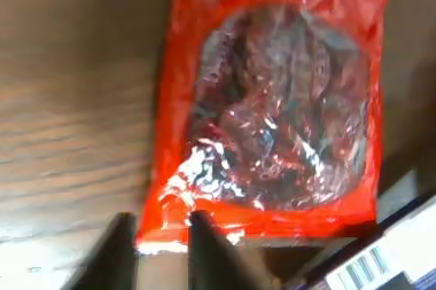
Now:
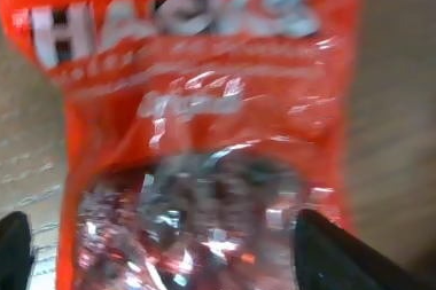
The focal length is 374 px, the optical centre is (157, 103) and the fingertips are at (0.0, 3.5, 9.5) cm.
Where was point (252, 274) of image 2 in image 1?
[325, 116]
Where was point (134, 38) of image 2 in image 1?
out of view
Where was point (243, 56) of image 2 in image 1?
out of view
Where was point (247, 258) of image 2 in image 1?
[324, 103]
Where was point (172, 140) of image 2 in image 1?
out of view
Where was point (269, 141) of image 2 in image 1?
[345, 19]
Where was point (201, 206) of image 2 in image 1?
[300, 57]
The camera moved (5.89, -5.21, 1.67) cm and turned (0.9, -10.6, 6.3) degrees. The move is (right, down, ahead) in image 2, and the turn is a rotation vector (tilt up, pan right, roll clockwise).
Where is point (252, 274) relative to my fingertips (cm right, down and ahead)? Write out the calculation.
In image 1: (325, 116)
Lens distortion: small
Without the rotation = (325, 116) rotated by (-0.9, 10.6, -6.3) degrees = (418, 99)
Parallax in y = 99 - 274 = -175 px
Pixels from centre = 99 - 103 = -4 px
Depth = (focal length × move down - pixels from centre × move ahead) / parallax = (374 × (-5.21) - (-4) × 1.67) / (-175) = (-1948.54 - (-6.68)) / (-175) = -1941.86 / (-175) = 11.1 cm
Right of the camera = (x - centre x) × depth / focal length = (252 - 157) × 11.1 / 374 = 2.8 cm
Down from the camera = (y - centre y) × depth / focal length = (274 - 103) × 11.1 / 374 = 5.1 cm
From the fingertips = (right, down, depth) - fingertips = (2.8, 5.1, 11.1) - (0.0, 3.5, 9.5) = (2.8, 1.6, 1.6) cm
Between the fingers? no
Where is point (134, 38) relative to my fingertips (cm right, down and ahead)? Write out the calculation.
In image 1: out of view, so can't triangulate
Depth by eye ≈ 10.2 cm
Right of the camera = (x - centre x) × depth / focal length = (134 - 157) × 10.2 / 374 = -0.6 cm
Down from the camera = (y - centre y) × depth / focal length = (38 - 103) × 10.2 / 374 = -1.8 cm
From the fingertips = (right, down, depth) - fingertips = (-0.6, -1.8, 10.2) - (0.0, 3.5, 9.5) = (-0.6, -5.3, 0.7) cm
Between the fingers? no
